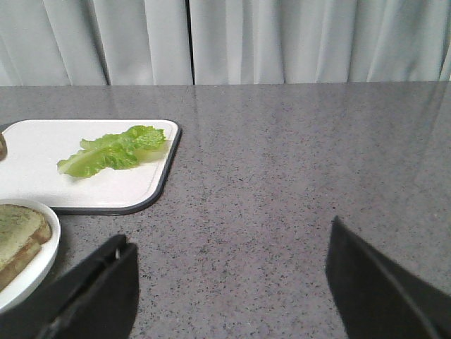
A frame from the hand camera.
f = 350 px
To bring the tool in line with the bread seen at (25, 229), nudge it left.
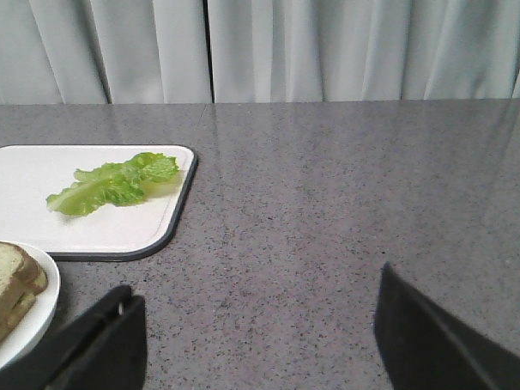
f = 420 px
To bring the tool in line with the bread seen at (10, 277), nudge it left.
